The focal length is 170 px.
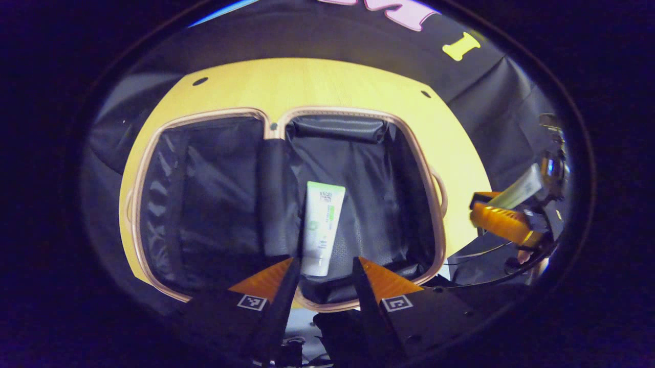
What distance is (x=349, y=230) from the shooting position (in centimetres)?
21.0

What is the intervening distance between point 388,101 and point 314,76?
0.222 m

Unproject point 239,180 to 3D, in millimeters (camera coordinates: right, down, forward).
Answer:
(-90, -7, 153)

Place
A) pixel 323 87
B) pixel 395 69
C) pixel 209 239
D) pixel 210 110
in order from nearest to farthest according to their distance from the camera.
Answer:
1. pixel 209 239
2. pixel 210 110
3. pixel 323 87
4. pixel 395 69

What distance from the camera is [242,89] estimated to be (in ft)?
0.883

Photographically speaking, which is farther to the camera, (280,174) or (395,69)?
(395,69)

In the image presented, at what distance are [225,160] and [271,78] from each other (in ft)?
1.006

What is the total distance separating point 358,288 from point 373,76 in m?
0.639

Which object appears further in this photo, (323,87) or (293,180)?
(323,87)

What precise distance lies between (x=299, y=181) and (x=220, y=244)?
0.134 metres

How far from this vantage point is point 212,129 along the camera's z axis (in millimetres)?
170

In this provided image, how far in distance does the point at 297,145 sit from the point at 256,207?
133mm

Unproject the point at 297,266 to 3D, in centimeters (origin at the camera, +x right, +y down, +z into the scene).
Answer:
(-2.7, 8.1, 13.0)

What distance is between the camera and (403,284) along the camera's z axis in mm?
85

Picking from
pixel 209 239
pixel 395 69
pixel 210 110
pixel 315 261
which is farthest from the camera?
pixel 395 69

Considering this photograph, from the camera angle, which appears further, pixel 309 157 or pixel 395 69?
pixel 395 69

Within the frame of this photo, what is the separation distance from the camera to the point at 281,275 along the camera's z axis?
103mm

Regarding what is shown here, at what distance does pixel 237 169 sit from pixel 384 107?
0.398 metres

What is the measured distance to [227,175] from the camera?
0.494ft

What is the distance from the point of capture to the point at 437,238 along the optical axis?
182mm

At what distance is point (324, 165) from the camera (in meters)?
0.238

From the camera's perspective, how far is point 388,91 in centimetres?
41.5

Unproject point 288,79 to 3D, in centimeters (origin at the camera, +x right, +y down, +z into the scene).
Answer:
(-9.4, -29.9, 31.3)
